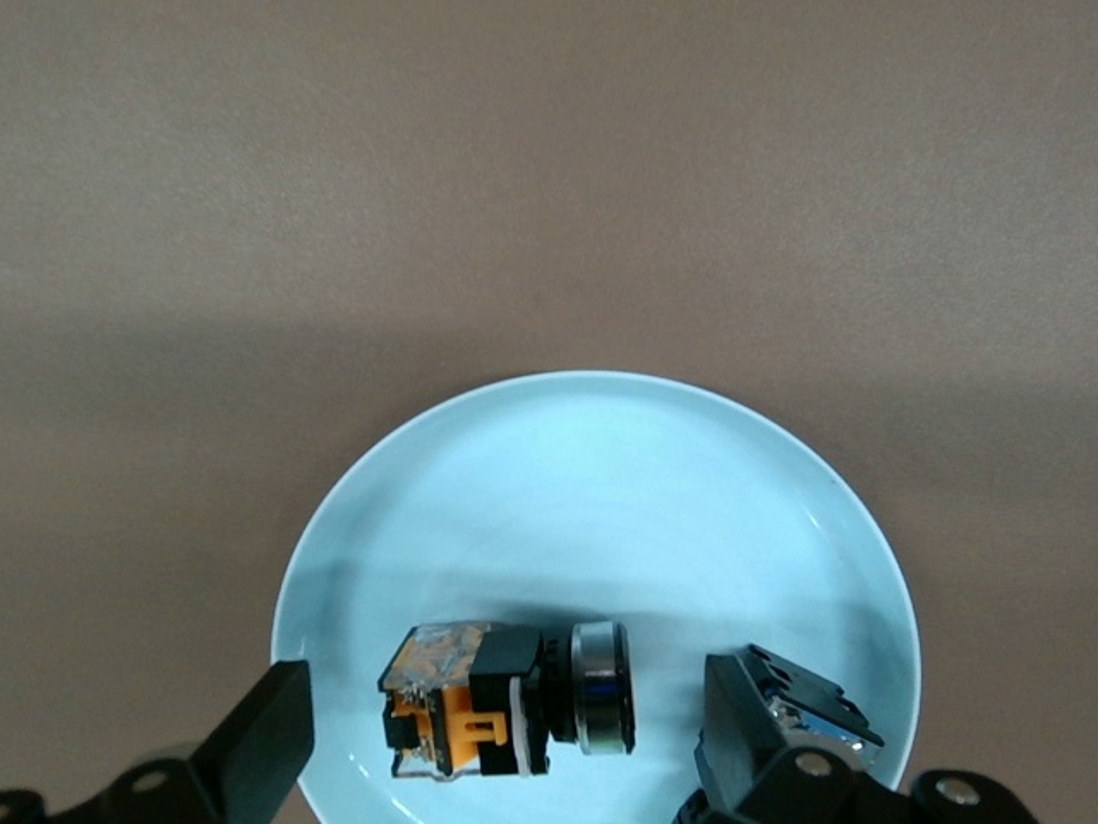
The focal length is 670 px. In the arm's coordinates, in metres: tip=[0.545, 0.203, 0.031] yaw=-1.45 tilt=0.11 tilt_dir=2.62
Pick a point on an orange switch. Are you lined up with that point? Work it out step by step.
Orange switch: at (505, 701)
Going straight down, the gripper lands at: (519, 639)
Error right in the image ≈ -0.003 m
Error up in the image ≈ -0.012 m
Image right, in the arm's axes = (cos(yaw), sin(yaw)) = (cos(-1.45), sin(-1.45)) = (0.121, -0.993)
Image up, in the arm's axes = (-sin(yaw), cos(yaw)) = (0.993, 0.121)
Move = error right * image right + error up * image up = -0.003 * (0.121, -0.993) + (-0.012) * (0.993, 0.121) = (-0.012, 0.002) m
Goal = tip + move = (0.545, 0.203) + (-0.012, 0.002) = (0.533, 0.205) m
Distance to move = sqrt((-0.012)^2 + 0.002^2) = 0.012 m
Lined up (within 0.02 m)? 0.012 < 0.02, so yes
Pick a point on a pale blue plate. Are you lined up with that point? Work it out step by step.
Pale blue plate: at (603, 500)
Going straight down, the gripper lands at: (519, 639)
Error right in the image ≈ 0.023 m
Error up in the image ≈ 0.031 m
Image right, in the arm's axes = (cos(yaw), sin(yaw)) = (cos(-1.45), sin(-1.45)) = (0.121, -0.993)
Image up, in the arm's axes = (-sin(yaw), cos(yaw)) = (0.993, 0.121)
Move = error right * image right + error up * image up = 0.023 * (0.121, -0.993) + 0.031 * (0.993, 0.121) = (0.034, -0.019) m
Goal = tip + move = (0.545, 0.203) + (0.034, -0.019) = (0.579, 0.184) m
Distance to move = sqrt(0.034^2 + (-0.019)^2) = 0.039 m
Lined up (within 0.02 m)? 0.039 >= 0.02, so no
